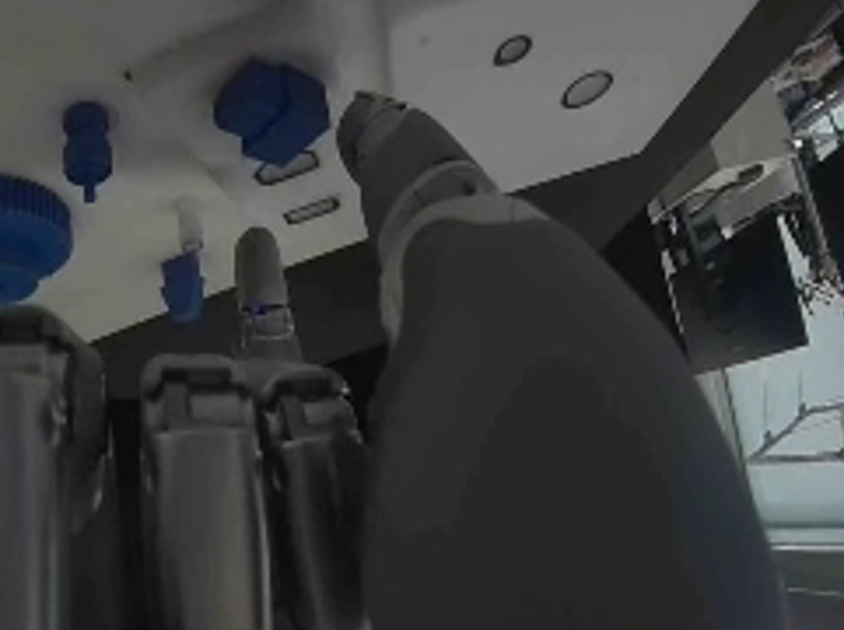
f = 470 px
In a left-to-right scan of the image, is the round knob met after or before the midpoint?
before
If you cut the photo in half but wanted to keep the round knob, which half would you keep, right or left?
left
